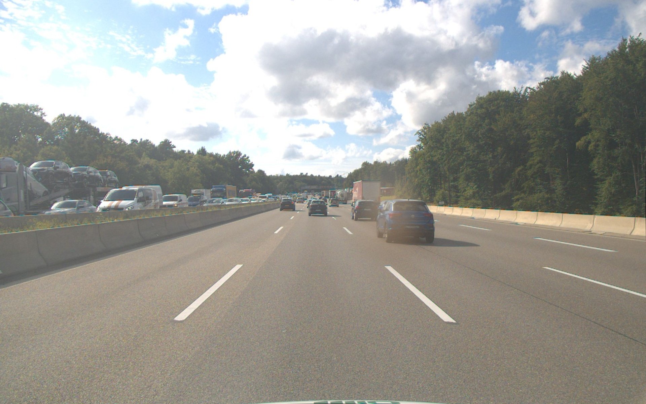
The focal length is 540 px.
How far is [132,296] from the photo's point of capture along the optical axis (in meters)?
8.71

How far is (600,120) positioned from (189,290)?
79.7 m

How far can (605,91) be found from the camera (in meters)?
70.9

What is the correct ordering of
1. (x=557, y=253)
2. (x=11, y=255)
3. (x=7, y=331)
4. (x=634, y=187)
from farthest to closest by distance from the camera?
(x=634, y=187) → (x=557, y=253) → (x=11, y=255) → (x=7, y=331)

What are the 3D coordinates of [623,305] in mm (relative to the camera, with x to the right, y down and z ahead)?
(4395, 1514, 8085)

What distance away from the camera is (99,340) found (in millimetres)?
5921

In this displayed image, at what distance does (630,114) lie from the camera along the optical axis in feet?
240

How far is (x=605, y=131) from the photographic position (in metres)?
71.4

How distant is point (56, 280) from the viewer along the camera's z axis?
10.3 m

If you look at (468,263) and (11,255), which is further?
(468,263)

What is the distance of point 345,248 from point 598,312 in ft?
33.1

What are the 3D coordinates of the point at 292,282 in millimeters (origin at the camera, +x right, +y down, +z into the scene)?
(-671, 1487, 10107)

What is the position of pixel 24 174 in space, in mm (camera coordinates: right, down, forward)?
(-17133, -1273, 30602)

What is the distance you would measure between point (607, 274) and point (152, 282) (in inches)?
366

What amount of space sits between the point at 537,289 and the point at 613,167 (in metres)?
76.4

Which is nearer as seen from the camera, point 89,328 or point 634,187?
point 89,328

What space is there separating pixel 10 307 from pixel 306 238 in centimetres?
1444

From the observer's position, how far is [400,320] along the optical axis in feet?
23.3

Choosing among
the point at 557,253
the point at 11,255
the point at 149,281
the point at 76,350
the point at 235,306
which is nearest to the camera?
the point at 76,350

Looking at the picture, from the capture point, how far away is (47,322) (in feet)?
22.1

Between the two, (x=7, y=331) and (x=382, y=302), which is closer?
(x=7, y=331)

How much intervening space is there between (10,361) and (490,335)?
5.00 metres

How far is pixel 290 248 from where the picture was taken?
684 inches
